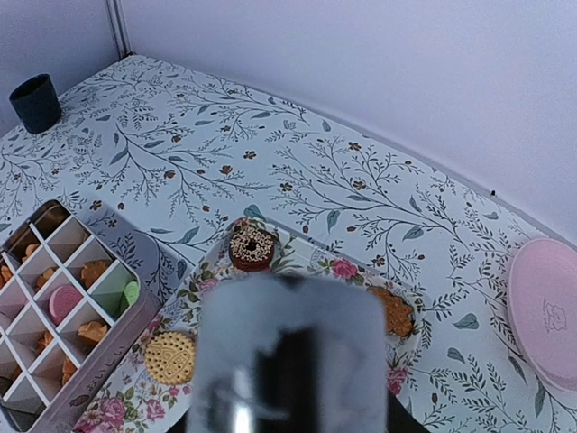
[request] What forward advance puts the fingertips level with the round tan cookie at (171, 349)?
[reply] approx. 9.7 centimeters
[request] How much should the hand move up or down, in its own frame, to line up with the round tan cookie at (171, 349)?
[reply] down 11.2 centimeters
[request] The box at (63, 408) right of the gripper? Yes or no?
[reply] no
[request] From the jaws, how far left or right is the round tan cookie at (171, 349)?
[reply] left 10.0 centimeters
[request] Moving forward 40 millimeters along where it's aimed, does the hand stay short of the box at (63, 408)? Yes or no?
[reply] no
